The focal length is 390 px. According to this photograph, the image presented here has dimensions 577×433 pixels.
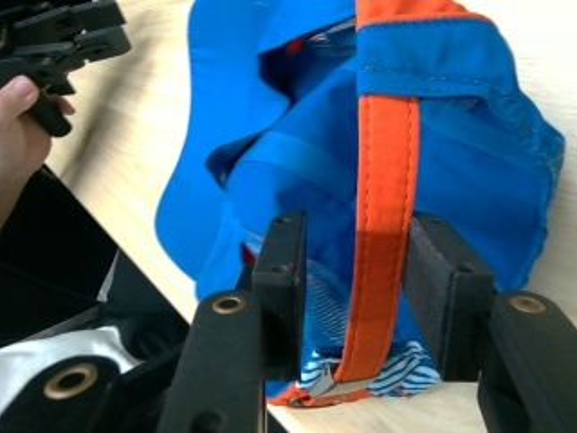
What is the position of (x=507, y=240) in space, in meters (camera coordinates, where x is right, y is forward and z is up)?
(0.063, 0.108, -0.007)

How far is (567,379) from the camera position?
4.7cm

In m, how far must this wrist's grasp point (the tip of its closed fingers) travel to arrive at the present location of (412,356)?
0.04

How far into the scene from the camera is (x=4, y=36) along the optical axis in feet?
1.13

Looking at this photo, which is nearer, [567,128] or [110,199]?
[567,128]

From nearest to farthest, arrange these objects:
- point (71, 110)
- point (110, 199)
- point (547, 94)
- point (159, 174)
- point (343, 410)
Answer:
point (547, 94), point (343, 410), point (159, 174), point (110, 199), point (71, 110)

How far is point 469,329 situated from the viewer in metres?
0.07

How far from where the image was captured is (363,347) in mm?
101

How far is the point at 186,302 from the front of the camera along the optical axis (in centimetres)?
26.3

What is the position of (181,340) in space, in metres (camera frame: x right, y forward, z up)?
(-0.091, 0.346, -0.106)

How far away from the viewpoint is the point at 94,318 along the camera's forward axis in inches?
19.62

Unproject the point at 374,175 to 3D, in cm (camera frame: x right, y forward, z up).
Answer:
(2.0, 9.0, 1.0)

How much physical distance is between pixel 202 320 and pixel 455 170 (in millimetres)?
80

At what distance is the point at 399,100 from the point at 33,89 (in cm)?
36.2

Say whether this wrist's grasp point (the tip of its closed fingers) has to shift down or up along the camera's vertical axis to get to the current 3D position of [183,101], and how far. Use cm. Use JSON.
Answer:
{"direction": "up", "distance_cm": 9.8}

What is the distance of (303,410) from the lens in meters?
0.18

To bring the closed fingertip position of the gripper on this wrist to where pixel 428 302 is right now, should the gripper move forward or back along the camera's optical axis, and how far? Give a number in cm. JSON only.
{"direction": "back", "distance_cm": 3.3}

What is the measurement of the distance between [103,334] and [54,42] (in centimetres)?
27.4

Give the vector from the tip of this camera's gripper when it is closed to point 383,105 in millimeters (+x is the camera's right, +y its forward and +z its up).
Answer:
(3, -23, 32)

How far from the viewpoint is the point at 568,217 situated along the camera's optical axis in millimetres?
118

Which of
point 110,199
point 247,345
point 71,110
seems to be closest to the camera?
point 247,345

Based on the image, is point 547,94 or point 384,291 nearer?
point 384,291

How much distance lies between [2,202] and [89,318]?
0.537 feet

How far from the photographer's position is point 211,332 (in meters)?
0.06

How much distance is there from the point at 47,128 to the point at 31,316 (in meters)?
0.26

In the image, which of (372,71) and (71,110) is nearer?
(372,71)

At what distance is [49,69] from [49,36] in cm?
6.0
